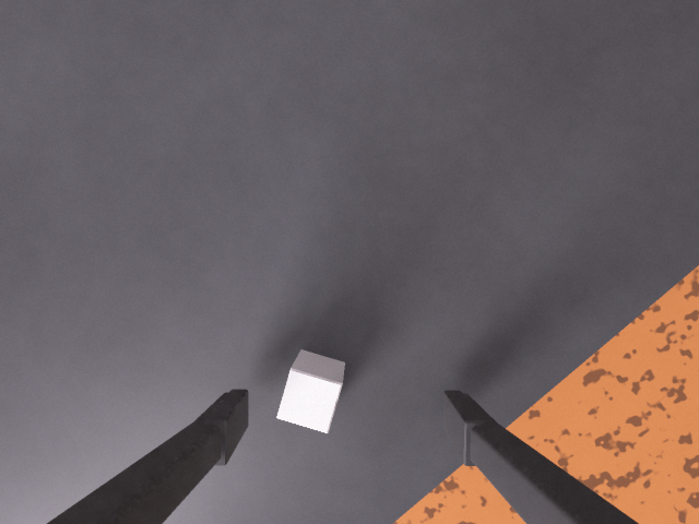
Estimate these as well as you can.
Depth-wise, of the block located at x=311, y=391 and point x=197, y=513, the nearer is the block located at x=311, y=391.
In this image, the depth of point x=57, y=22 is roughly 11.2 cm.
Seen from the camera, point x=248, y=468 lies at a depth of 11.9 cm.
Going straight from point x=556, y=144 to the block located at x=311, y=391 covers 13.0 cm.
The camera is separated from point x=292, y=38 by 11.0 cm.
